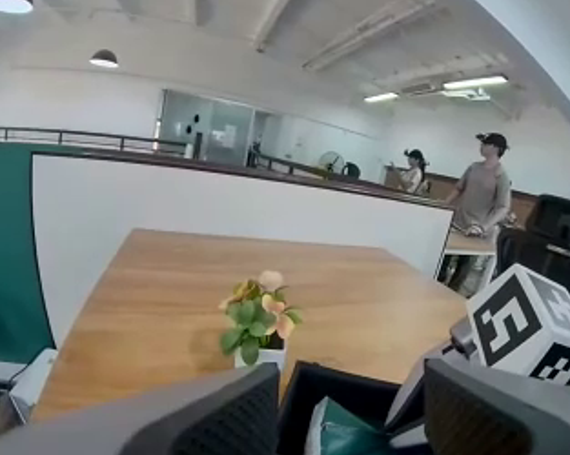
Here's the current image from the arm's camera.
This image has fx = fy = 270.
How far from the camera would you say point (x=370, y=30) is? Point (x=370, y=30) sits about 361.2 centimetres away.
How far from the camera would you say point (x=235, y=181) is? Point (x=235, y=181) sits about 96.3 centimetres away.
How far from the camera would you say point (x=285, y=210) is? Point (x=285, y=210) sits about 104.2 centimetres away.
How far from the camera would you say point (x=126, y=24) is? Point (x=126, y=24) sits about 449.9 centimetres away.
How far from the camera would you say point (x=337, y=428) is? Point (x=337, y=428) sits about 22.2 centimetres away.
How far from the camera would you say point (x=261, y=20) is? Point (x=261, y=20) sits about 449.7 centimetres away.
